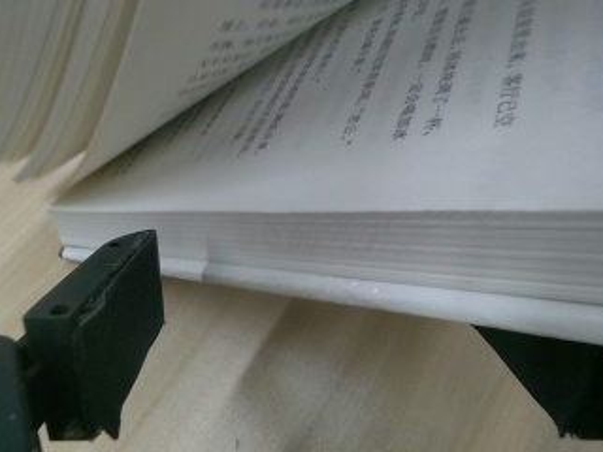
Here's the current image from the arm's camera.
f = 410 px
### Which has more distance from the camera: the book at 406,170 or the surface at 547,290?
the book at 406,170

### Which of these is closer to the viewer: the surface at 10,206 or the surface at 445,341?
the surface at 445,341

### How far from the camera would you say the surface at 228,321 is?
14.4 centimetres

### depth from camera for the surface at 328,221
8.7 centimetres

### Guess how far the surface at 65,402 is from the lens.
6.4 centimetres

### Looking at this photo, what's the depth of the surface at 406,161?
8.5 centimetres

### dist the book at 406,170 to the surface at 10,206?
19.2 centimetres

